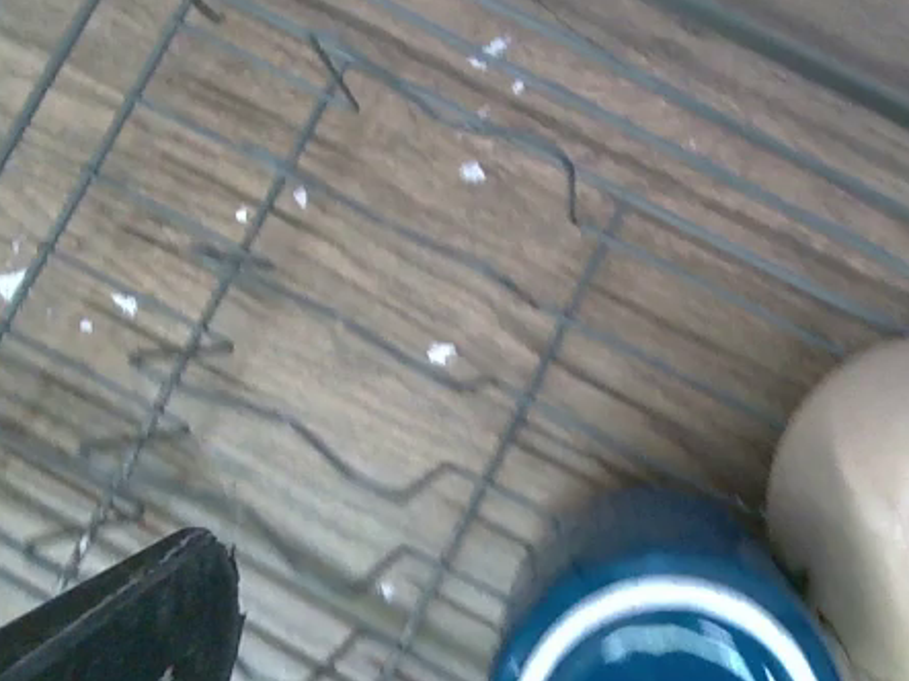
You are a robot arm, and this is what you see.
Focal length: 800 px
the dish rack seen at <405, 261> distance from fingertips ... 21.0 cm.
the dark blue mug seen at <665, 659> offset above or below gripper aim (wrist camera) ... 7.6 cm down.
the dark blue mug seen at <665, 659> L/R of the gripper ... Right.
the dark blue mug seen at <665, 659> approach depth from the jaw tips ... 5.3 cm.
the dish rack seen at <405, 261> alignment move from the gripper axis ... 6.6 cm left, then 4.2 cm down.
